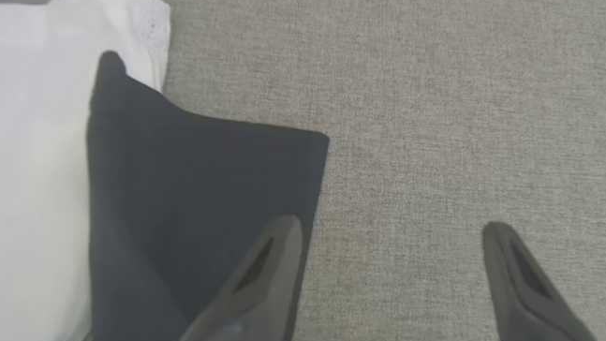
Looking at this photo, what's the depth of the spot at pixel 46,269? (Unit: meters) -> 0.176 m.
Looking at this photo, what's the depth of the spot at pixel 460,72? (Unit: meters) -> 0.196 m.
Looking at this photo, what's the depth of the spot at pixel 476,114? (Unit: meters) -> 0.189 m.
